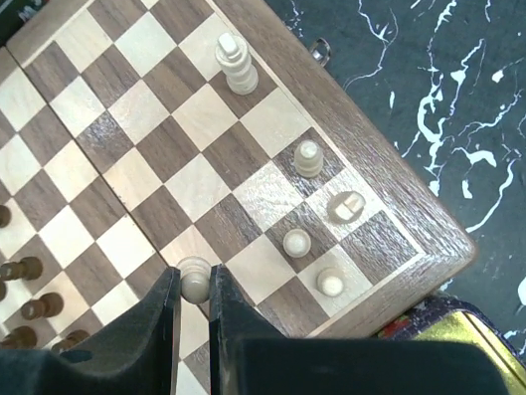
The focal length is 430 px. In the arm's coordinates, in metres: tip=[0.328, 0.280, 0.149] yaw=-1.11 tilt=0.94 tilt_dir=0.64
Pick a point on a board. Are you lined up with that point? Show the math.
Board: at (131, 159)
Where the gripper would land if it went straight down: (246, 263)
Offset right in the picture: about -0.072 m
Offset up in the picture: about 0.065 m
Picture right, in the arm's axes = (cos(yaw), sin(yaw)) = (cos(-1.11), sin(-1.11)) = (0.445, -0.896)
Picture up, in the arm's axes = (-sin(yaw), cos(yaw)) = (0.896, 0.445)
Move = offset right * picture right + offset up * picture up = -0.072 * (0.445, -0.896) + 0.065 * (0.896, 0.445) = (0.026, 0.093) m
New position = tip + move = (0.328, 0.280) + (0.026, 0.093) = (0.354, 0.373) m
Length of the move = sqrt(0.026^2 + 0.093^2) = 0.097 m
Lined up (within 0.02 m)? 0.097 >= 0.02, so no
